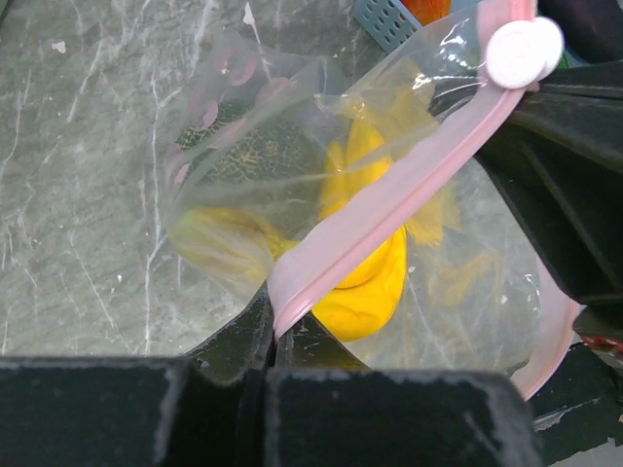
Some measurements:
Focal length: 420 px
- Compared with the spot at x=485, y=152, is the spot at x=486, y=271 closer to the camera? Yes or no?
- No
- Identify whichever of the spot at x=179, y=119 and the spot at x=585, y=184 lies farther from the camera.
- The spot at x=179, y=119
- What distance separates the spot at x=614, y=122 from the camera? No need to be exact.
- 9 cm
